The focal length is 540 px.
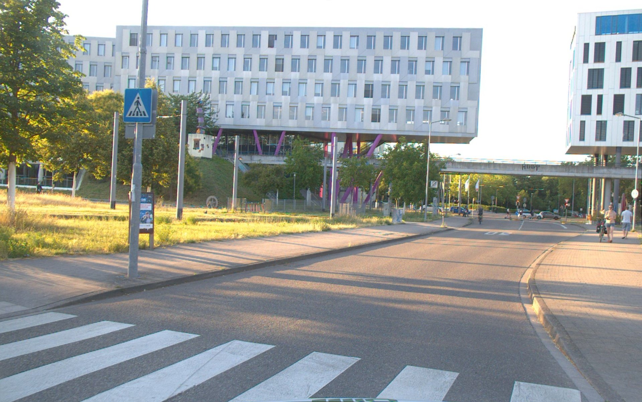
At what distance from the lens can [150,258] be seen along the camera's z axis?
11.8 metres

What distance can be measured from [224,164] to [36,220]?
5697 cm

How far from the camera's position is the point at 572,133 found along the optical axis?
7640cm

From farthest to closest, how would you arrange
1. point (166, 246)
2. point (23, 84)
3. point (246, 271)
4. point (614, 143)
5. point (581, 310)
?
point (614, 143) → point (23, 84) → point (166, 246) → point (246, 271) → point (581, 310)

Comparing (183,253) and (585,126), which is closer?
(183,253)

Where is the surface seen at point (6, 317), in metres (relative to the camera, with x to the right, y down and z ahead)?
(-3.90, 1.39, 6.59)

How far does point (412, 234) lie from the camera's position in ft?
89.3

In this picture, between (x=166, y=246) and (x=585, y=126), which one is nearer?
(x=166, y=246)

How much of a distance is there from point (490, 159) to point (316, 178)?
79.9 feet

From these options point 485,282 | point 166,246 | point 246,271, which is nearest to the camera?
point 485,282

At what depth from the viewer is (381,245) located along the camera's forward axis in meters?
20.1

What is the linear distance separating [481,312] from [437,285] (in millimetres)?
2618

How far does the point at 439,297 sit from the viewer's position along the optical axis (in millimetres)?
8791

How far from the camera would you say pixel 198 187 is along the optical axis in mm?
61113

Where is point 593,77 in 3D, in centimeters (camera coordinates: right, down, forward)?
(3758, -1608, 7588)

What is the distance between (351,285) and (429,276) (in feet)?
8.16

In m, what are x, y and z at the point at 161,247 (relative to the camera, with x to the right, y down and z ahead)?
(-4.22, 1.21, 13.85)

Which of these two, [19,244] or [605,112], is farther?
[605,112]

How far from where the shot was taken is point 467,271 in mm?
12707

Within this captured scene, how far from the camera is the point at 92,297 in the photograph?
320 inches

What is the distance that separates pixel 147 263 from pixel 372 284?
15.4 ft

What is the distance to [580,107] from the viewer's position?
250 feet

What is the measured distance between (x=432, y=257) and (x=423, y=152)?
133 feet
